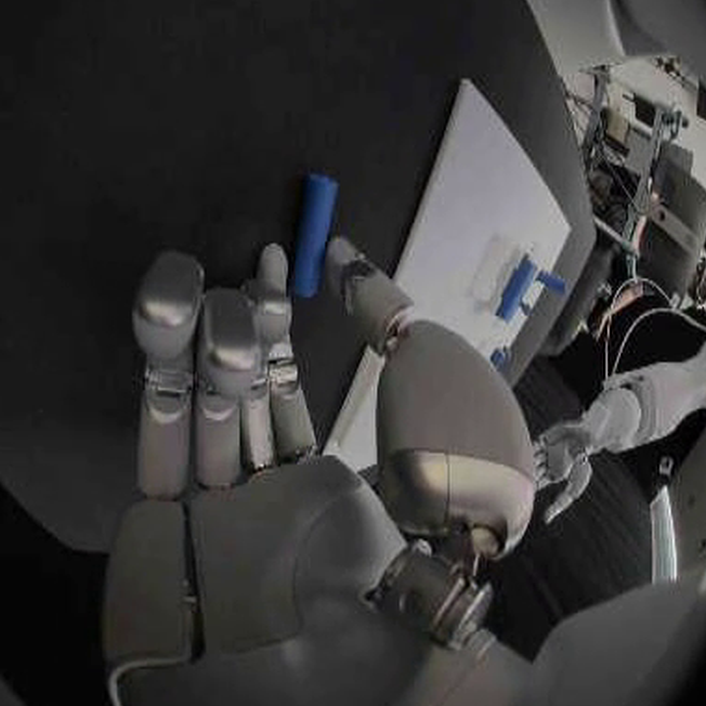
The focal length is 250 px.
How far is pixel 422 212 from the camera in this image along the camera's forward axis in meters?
0.149

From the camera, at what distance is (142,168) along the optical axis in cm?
6.6

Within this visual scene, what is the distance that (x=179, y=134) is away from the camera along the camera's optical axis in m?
0.068

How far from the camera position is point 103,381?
0.104 metres

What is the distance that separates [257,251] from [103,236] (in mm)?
79

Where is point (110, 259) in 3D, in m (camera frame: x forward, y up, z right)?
(0.077, 0.032, -0.113)

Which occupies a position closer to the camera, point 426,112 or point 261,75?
point 261,75

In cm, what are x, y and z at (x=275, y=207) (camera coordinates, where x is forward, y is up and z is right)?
(10.9, 5.7, -3.7)

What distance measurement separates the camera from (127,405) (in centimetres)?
12.3

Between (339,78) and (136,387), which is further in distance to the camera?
(136,387)

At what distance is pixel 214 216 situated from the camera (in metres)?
0.096

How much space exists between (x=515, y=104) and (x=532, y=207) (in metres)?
0.106

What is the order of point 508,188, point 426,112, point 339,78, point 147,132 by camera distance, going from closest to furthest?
1. point 147,132
2. point 339,78
3. point 426,112
4. point 508,188

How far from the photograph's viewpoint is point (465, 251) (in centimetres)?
19.8

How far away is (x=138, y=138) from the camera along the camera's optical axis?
0.194 feet

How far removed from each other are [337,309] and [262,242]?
0.216ft

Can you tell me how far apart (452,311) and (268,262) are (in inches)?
7.43

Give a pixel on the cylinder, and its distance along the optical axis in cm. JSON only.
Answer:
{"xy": [316, 233], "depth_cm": 11.2}
